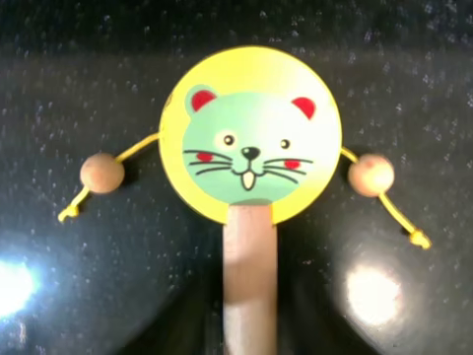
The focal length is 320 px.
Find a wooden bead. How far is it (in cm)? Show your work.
Pixel: (101, 171)
Edges: (86, 160), (117, 187)
Size in pixels = √((117 − 86)² + (187 − 160)²) = 41 px
True size ≈ 1.2 cm
Depth = focal length × true size / size in pixels = 320 × 1.2 / 41 = 9.4 cm
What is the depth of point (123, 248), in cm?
10.2
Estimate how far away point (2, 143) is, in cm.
10.2
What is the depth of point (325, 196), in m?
0.097
